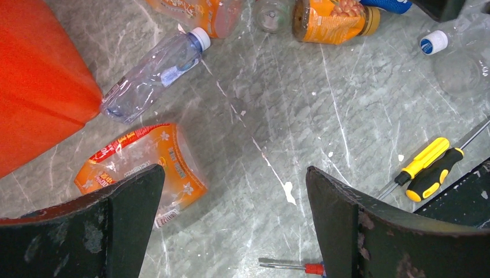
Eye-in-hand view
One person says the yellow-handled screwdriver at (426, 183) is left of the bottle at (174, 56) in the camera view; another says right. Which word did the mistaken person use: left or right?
Left.
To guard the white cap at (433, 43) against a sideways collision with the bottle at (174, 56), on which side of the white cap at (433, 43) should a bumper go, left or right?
Left.
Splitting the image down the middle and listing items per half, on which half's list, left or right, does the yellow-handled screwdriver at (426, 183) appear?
Right.
